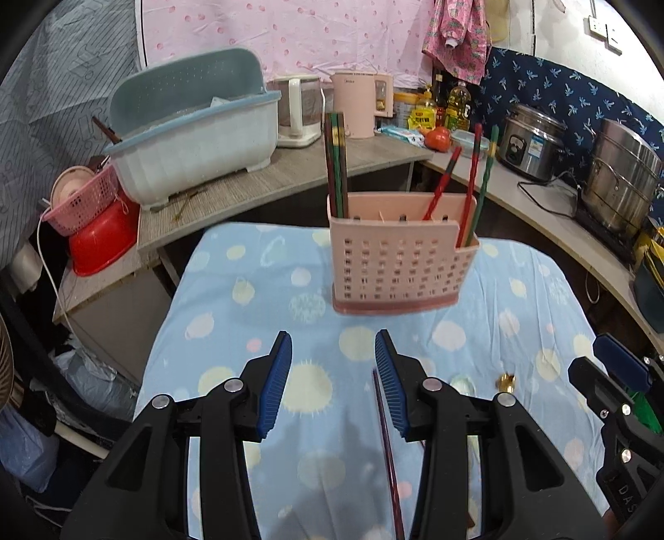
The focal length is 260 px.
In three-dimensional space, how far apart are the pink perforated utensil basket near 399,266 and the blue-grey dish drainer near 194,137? ~44.8 centimetres.
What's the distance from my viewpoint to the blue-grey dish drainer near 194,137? ~40.3 centimetres.
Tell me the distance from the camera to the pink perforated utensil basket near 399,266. ~28.4 centimetres.
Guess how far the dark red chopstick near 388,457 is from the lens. ~20.5 centimetres.
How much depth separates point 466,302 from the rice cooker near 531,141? ~23.9 centimetres.
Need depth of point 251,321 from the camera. ~33.0 centimetres.
